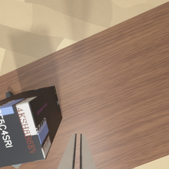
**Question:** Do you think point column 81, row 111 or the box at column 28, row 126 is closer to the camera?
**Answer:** the box at column 28, row 126

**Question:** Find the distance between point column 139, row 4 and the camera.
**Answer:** 17.1 centimeters

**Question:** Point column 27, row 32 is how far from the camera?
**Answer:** 17.5 centimeters

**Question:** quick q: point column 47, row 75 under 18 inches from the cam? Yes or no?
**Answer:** yes

